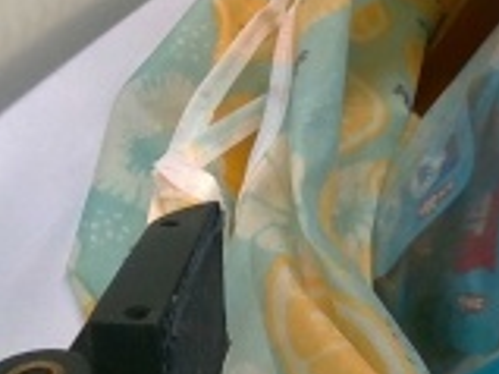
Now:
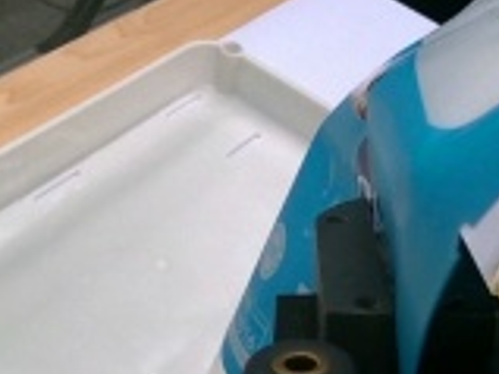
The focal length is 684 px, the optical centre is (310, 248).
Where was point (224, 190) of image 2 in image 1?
out of view
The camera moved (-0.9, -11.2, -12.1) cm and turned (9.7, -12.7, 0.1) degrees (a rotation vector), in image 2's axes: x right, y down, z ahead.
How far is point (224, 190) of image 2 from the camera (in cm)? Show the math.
In image 1: out of view, so can't triangulate
Depth by eye ~ 44.8 cm
